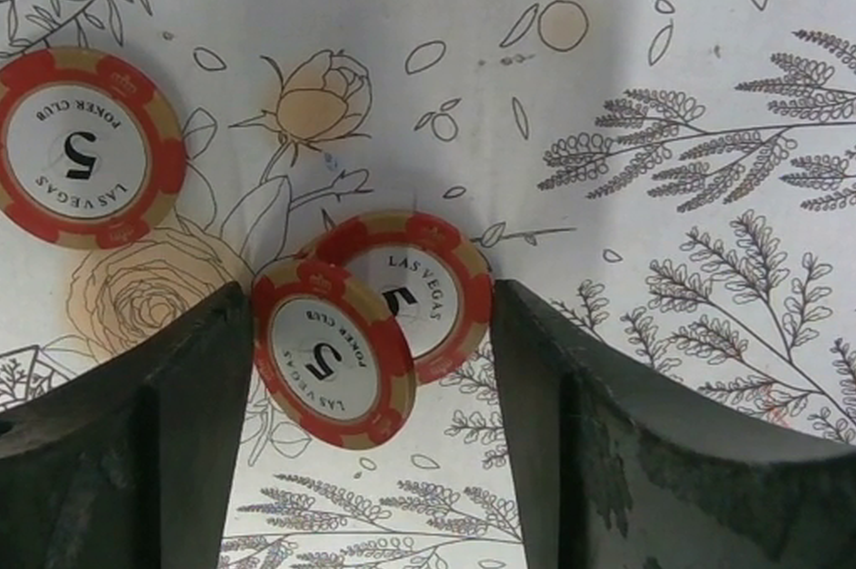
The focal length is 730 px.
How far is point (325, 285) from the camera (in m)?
0.135
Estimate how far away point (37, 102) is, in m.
0.133
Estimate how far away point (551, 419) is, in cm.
9.8
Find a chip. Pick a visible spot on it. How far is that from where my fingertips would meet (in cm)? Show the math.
Where the fingertips would meet: at (371, 298), depth ≈ 14.9 cm
Chip: at (74, 133), depth ≈ 13.5 cm
Ahead = object depth − fingertip depth = 13.5 − 14.9 = -1.4 cm
Right of the fingertips ≈ -5.5 cm
Down from the fingertips ≈ -3.2 cm
Distance = √(ahead² + right² + down²) = √((-1.4)² + (-5.5)² + (-3.2)²) = 6.5 cm
